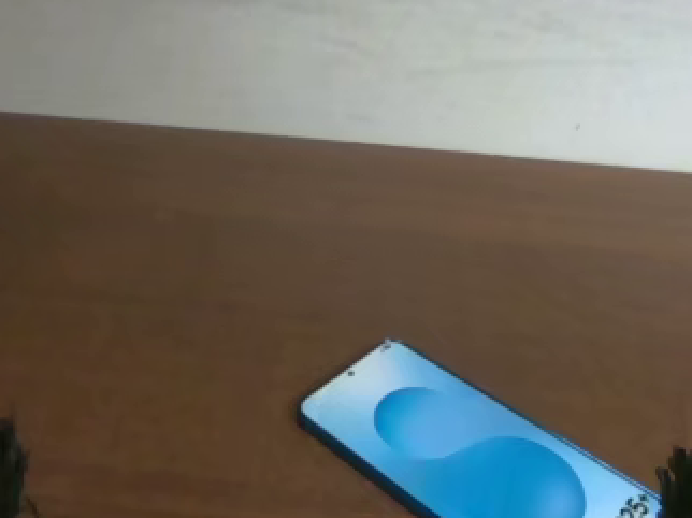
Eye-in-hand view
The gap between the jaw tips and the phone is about 228 millimeters.
